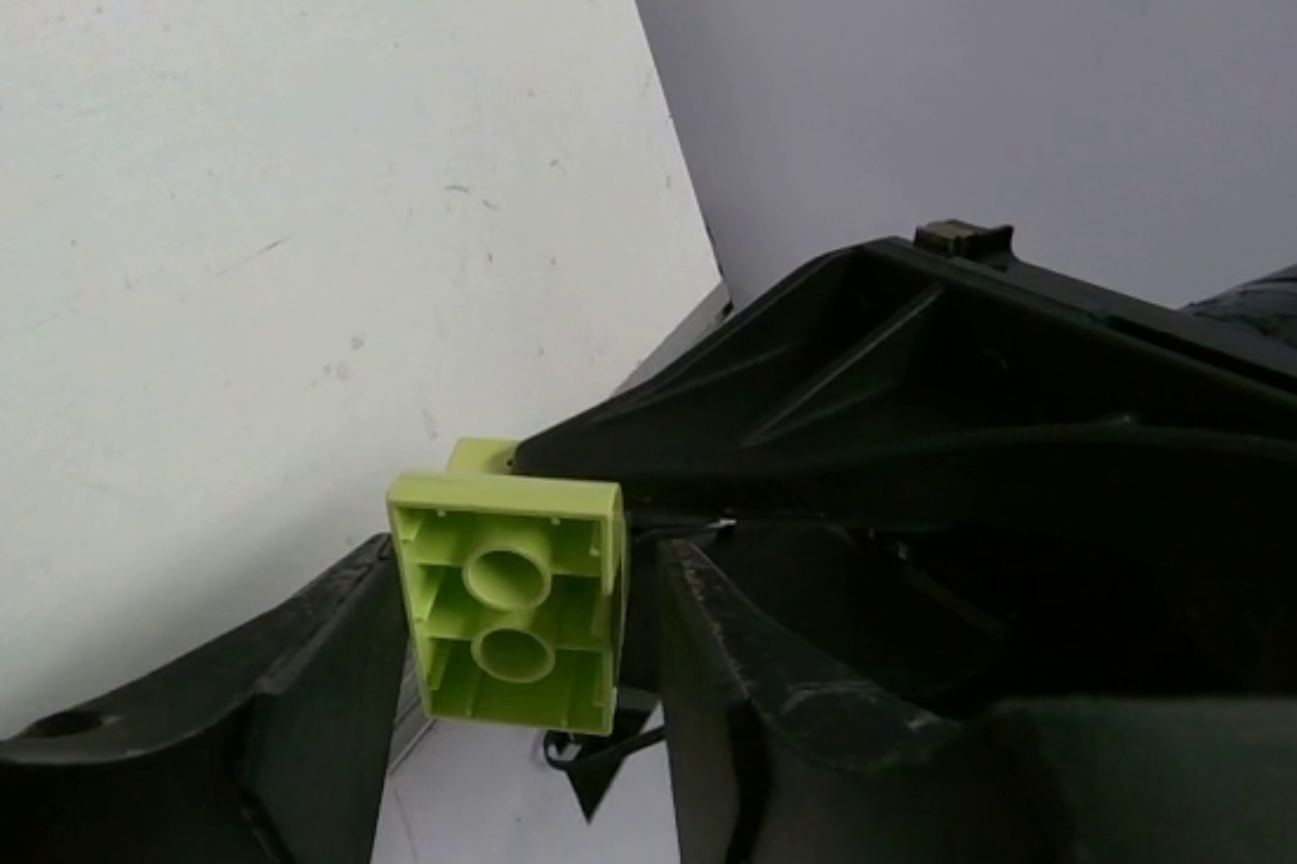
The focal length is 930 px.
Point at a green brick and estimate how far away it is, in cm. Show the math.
Pixel: (511, 561)
Opposite edges: (404, 577), (625, 593)
Size in the image = √((625 - 404)² + (593 - 577)²) = 222 px
Physical size ≈ 3.3 cm
Depth = focal length · physical size / size in the image = 930 · 3.3 / 222 = 13.8 cm
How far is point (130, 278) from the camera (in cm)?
30.4
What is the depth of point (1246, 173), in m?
0.527
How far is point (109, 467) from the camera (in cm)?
29.4
